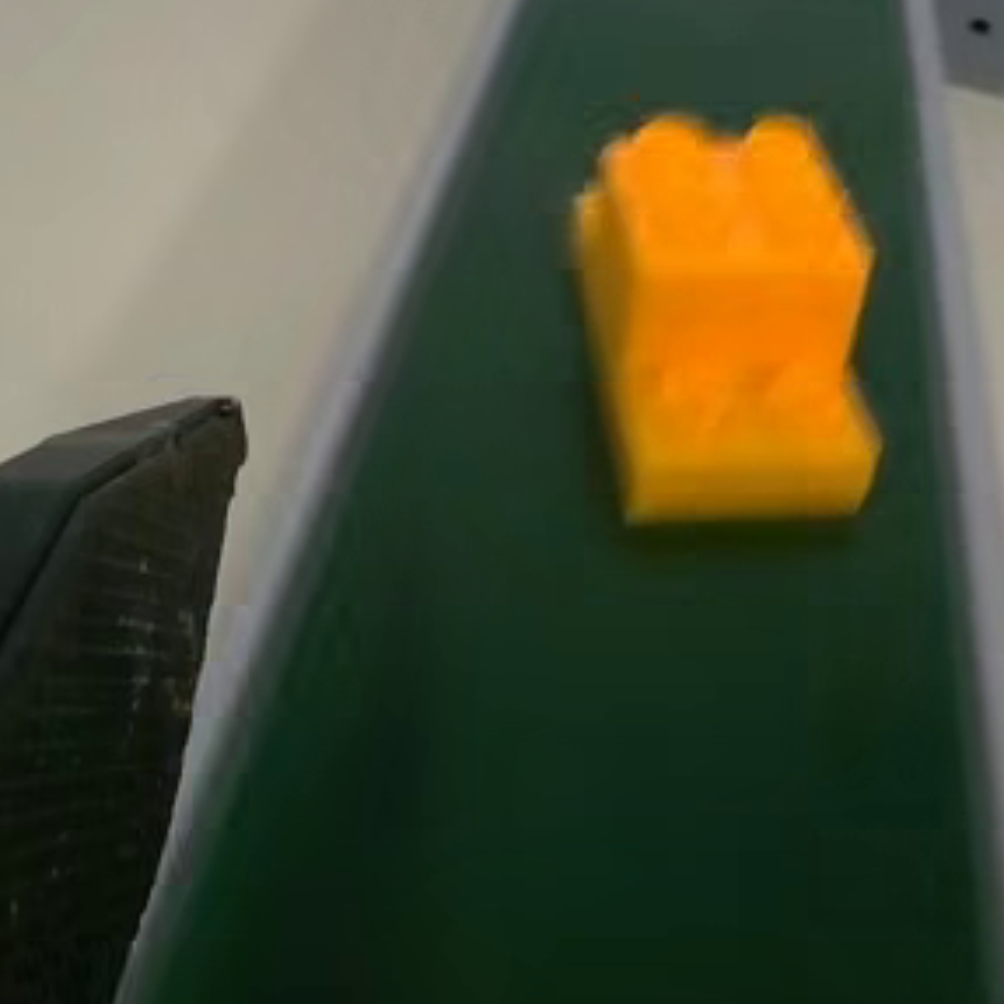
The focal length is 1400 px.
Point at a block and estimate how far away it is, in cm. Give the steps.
Pixel: (729, 313)
Endpoints: (718, 136), (732, 520)
Span in the image = √((732 - 718)² + (520 - 136)²) = 384 px
True span ≈ 4.8 cm
Distance = focal length · true span / span in the image = 1400 · 4.8 / 384 = 17.5 cm
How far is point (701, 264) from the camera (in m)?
0.160
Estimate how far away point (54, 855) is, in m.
0.068
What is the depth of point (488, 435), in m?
0.174
